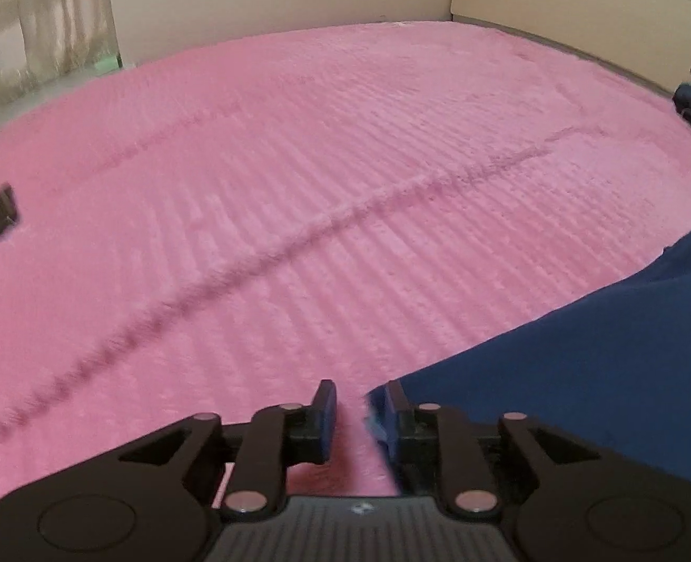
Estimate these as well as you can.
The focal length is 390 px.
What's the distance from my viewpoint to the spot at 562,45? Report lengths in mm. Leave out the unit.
1051
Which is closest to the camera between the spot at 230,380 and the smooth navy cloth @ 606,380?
smooth navy cloth @ 606,380
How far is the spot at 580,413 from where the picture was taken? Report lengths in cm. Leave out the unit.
14.7
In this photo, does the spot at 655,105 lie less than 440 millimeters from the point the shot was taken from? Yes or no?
no
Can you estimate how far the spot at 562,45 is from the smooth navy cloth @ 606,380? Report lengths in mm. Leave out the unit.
1394
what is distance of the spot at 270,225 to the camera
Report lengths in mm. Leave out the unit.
291
